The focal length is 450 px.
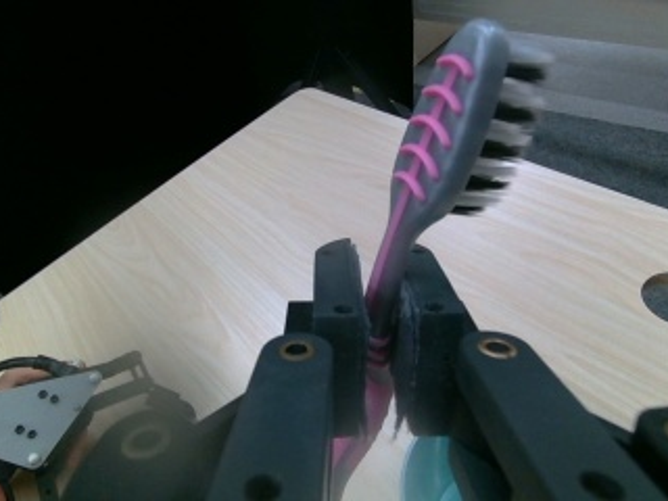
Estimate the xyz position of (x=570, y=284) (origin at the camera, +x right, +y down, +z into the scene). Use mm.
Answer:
(195, 28, 374)

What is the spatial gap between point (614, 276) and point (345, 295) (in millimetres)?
365

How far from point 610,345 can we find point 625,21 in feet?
5.209

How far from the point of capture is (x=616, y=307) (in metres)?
0.353

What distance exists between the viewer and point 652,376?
313mm

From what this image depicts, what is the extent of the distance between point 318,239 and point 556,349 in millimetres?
245

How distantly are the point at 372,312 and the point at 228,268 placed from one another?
1.326ft

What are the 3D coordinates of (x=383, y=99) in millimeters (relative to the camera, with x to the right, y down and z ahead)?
(179, -555, 1662)

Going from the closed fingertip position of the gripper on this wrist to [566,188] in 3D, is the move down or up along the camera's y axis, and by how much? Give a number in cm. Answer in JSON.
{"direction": "up", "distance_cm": 6.9}

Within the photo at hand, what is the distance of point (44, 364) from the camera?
0.294 m

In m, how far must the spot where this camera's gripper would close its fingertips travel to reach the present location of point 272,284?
0.347

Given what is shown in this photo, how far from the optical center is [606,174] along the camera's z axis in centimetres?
136.7

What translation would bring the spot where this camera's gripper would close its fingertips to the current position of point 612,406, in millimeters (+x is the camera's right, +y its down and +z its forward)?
(181, 97, 195)

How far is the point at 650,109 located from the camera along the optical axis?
149.0 centimetres

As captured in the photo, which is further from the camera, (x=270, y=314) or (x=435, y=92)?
(x=270, y=314)

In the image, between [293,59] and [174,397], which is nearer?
[174,397]

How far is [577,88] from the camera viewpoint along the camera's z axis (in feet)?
5.436

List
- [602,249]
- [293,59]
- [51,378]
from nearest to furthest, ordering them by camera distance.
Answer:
1. [51,378]
2. [602,249]
3. [293,59]

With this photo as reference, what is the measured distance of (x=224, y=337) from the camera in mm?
422

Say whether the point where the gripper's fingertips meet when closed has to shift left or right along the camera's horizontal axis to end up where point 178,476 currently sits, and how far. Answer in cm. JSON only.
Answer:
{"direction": "left", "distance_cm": 2.5}

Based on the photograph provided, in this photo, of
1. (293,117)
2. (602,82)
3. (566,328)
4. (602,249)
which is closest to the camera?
(566,328)

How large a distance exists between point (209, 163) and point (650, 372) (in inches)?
21.39

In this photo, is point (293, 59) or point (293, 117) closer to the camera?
point (293, 117)

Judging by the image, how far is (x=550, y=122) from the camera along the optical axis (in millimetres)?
1587

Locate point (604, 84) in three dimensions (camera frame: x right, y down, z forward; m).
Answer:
(0.966, -0.594, 1.623)

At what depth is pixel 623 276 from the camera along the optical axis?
369mm
